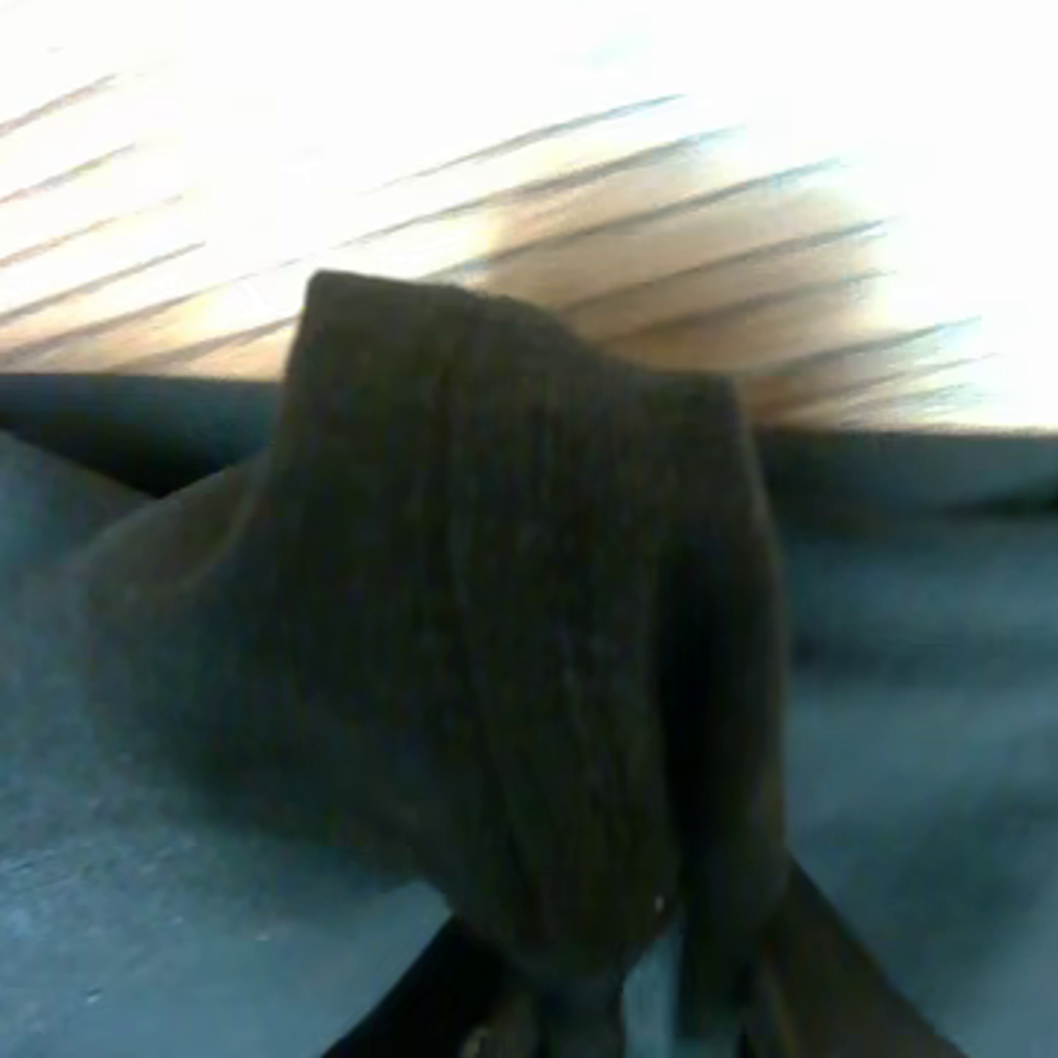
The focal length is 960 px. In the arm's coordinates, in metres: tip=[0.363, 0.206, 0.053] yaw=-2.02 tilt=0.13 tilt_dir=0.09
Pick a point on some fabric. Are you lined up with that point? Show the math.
Fabric: at (36, 542)
Where the gripper would land: (670, 624)
Gap right in the picture ≈ -0.090 m
Gap up in the picture ≈ 0.019 m
Picture right, in the arm's axes = (cos(yaw), sin(yaw)) = (cos(-2.02), sin(-2.02)) = (-0.434, -0.901)
Picture up, in the arm's axes = (-sin(yaw), cos(yaw)) = (0.901, -0.434)
Move = gap right · picture right + gap up · picture up = -0.090 · (-0.434, -0.901) + 0.019 · (0.901, -0.434) = (0.056, 0.073) m
Goal = tip + move = (0.363, 0.206) + (0.056, 0.073) = (0.419, 0.279) m
Length of the move = √(0.056² + 0.073²) = 0.092 m
Lined up (within 0.02 m)? 0.092 ≥ 0.02, so no
